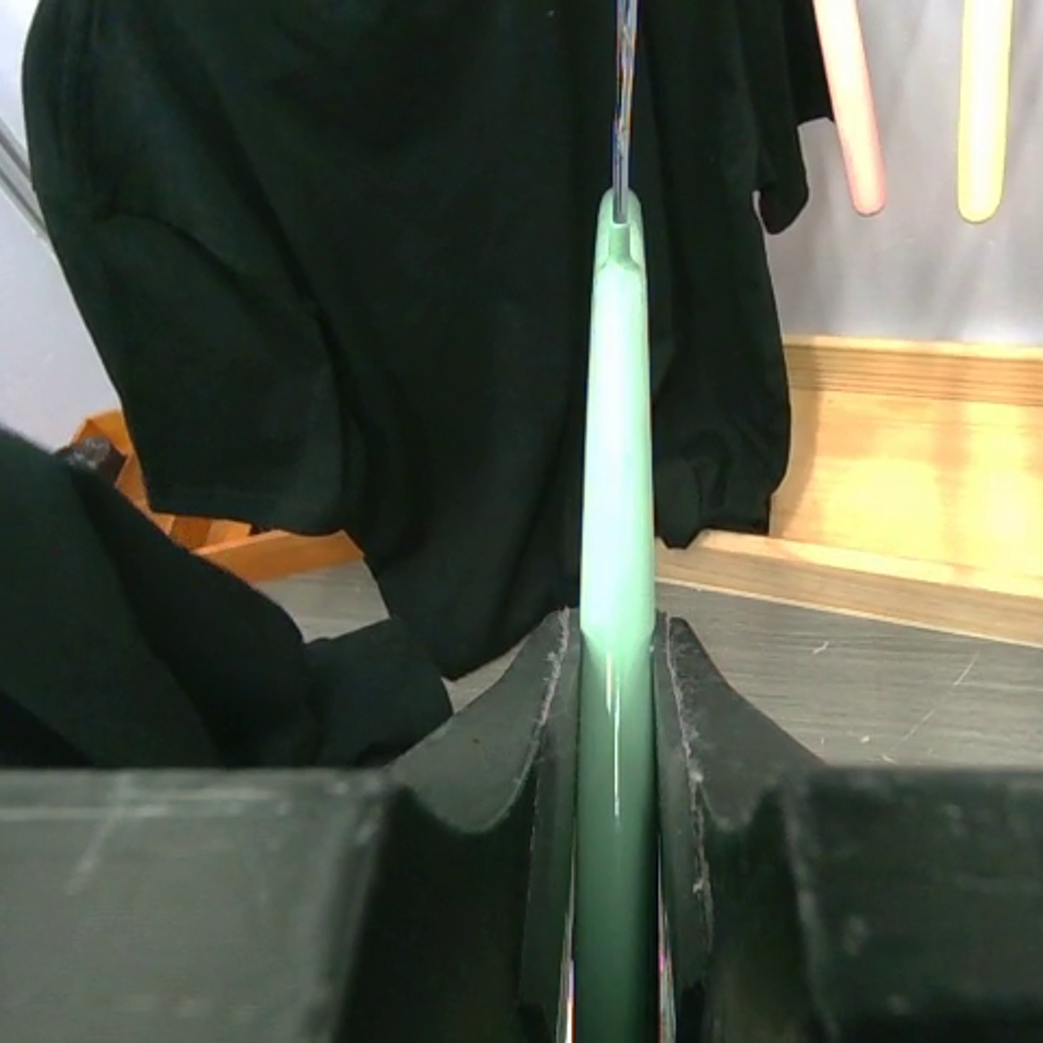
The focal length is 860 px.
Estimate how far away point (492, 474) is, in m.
0.574
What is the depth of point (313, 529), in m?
0.518
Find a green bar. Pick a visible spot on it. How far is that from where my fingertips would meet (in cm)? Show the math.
Where the fingertips would meet: pixel (616, 633), depth ≈ 14.9 cm
Green bar: pixel (613, 900), depth ≈ 10.6 cm
Ahead = object depth - fingertip depth = 10.6 - 14.9 = -4.3 cm
Right of the fingertips ≈ 0.0 cm
Down from the fingertips ≈ 2.8 cm
Distance = sqrt(ahead^2 + right^2 + down^2) = sqrt((-4.3)^2 + 0.0^2 + 2.8^2) = 5.1 cm
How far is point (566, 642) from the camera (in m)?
0.128
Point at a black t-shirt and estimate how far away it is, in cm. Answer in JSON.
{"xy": [320, 207], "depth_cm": 45.3}
